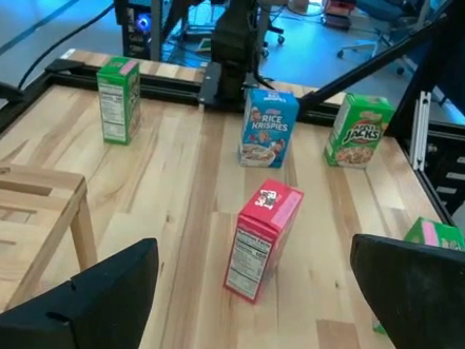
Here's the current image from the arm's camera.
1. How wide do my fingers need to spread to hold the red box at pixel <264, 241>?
4.5 cm
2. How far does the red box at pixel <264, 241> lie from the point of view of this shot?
32.3 cm
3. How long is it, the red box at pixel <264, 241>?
13.4 cm
